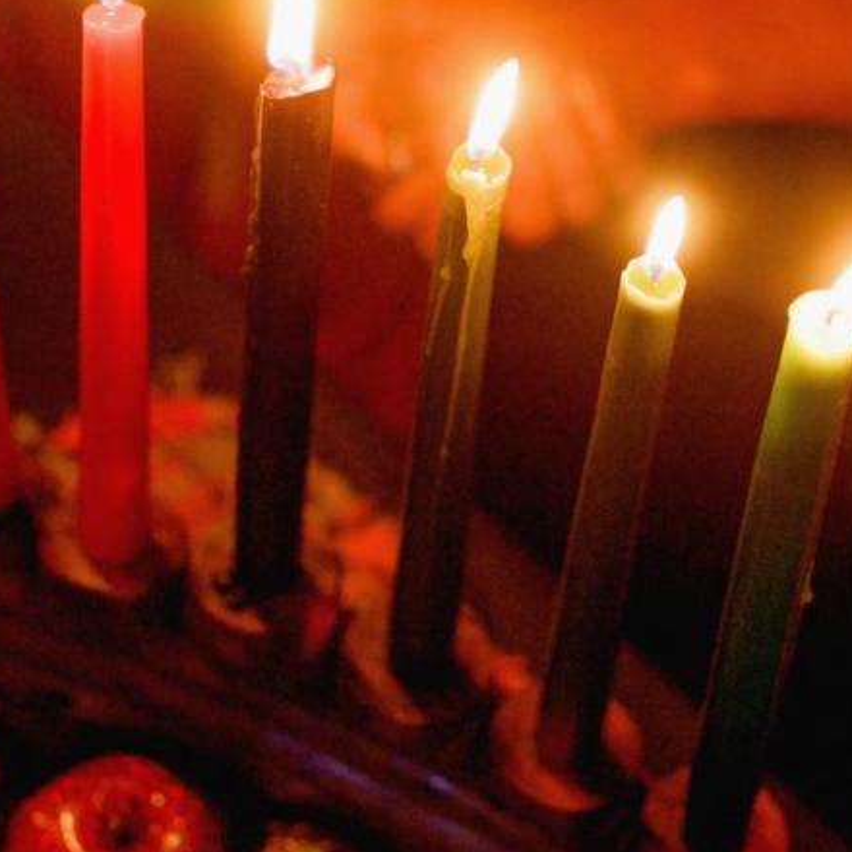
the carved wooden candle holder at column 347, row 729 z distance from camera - 60.5 centimetres
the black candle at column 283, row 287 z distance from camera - 52.6 centimetres
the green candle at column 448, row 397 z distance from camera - 52.5 centimetres
